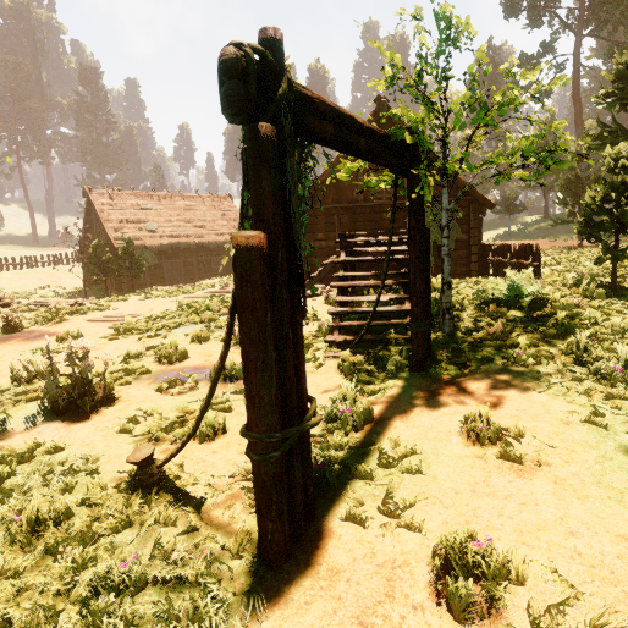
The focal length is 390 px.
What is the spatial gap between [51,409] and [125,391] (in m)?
1.06

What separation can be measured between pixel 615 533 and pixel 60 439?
5.89 m

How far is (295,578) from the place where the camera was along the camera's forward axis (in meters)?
2.91

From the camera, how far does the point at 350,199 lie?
1744 centimetres

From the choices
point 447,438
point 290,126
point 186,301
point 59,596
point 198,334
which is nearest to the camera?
point 290,126

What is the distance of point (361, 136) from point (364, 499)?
3680 mm

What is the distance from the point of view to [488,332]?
6738 mm

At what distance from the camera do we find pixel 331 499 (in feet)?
11.9

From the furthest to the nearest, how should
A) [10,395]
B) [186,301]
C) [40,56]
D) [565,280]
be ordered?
1. [40,56]
2. [186,301]
3. [565,280]
4. [10,395]

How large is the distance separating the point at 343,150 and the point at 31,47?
98.8 meters

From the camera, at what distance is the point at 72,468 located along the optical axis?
4.45 metres

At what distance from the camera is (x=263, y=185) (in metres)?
2.67

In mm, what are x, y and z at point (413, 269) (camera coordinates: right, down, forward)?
(1506, -682, 5760)

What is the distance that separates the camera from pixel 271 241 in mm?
2744

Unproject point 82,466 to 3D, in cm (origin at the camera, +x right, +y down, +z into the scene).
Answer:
(-249, 163, 448)

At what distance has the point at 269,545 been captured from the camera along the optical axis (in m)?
2.98

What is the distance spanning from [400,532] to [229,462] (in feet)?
6.78

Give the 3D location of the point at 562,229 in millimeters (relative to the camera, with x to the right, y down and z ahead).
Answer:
(24438, -8389, 36518)

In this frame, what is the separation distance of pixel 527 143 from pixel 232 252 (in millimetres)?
6461

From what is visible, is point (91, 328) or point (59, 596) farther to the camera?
point (91, 328)

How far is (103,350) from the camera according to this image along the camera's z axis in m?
9.21

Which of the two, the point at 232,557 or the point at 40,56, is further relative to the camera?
the point at 40,56

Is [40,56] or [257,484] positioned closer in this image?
[257,484]
